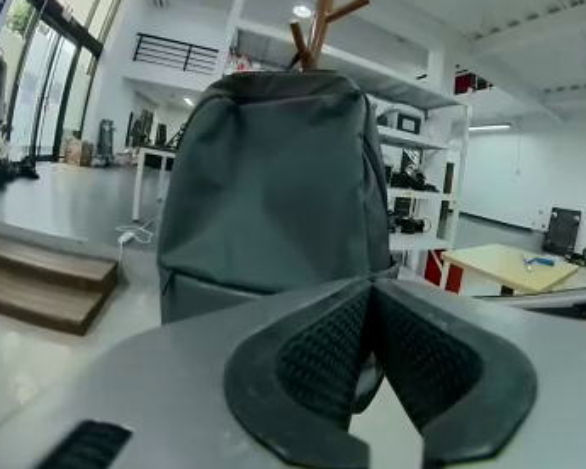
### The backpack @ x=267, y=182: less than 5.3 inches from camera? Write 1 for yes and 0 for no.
0

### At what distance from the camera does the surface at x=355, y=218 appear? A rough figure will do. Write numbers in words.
Ten inches.

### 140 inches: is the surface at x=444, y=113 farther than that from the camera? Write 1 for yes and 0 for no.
0

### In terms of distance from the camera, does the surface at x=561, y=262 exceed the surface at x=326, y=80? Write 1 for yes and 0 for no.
1

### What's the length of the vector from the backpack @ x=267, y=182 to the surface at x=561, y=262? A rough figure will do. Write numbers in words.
Sixty-six inches.

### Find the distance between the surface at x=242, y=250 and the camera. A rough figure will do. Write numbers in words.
Twelve inches.

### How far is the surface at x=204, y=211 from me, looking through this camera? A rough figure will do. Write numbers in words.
Twelve inches.

